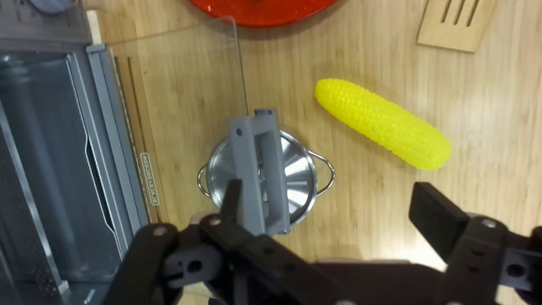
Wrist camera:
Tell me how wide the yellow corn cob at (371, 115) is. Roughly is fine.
4 cm.
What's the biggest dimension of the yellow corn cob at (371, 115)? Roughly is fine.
15 cm.
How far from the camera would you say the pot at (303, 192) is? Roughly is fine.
33 cm.
